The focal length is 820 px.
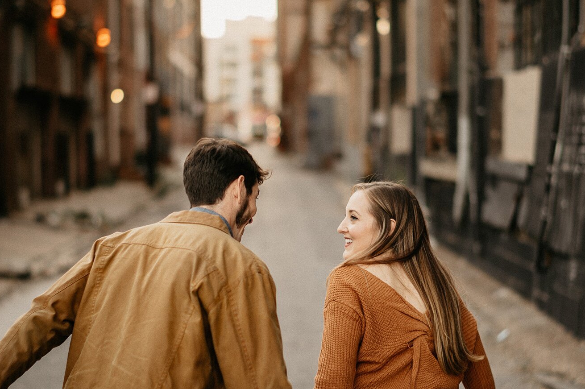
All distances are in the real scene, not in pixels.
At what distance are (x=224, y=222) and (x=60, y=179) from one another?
2118 cm

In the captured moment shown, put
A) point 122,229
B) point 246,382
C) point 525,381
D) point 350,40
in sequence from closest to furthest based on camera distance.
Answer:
point 246,382 < point 525,381 < point 122,229 < point 350,40

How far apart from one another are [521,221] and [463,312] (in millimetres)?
7136

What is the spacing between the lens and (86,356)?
2.28m

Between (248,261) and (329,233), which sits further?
(329,233)

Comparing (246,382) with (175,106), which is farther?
(175,106)

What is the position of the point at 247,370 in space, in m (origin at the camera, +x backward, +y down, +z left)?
(-2.17, 0.47, 0.12)

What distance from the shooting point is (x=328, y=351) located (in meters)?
2.41

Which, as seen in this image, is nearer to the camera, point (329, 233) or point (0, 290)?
point (0, 290)

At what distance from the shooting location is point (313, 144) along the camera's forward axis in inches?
1769

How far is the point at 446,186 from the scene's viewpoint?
46.5 ft

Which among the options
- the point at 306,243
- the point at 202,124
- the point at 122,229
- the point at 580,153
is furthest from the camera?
the point at 202,124

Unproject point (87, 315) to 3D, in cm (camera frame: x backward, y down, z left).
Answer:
(-234, 35, 59)

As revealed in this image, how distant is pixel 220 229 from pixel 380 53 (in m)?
22.4

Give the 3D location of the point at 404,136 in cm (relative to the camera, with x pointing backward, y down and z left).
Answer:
(-1934, -136, -264)

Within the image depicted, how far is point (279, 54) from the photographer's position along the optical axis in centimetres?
7628

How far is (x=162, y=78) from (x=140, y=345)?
160 ft

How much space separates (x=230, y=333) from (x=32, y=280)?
9243mm

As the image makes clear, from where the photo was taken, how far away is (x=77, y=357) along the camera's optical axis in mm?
2331

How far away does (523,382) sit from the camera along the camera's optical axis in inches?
252

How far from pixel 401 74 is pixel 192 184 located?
18.8 metres

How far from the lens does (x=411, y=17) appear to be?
16.7 metres

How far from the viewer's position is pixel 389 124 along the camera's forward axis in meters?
21.8
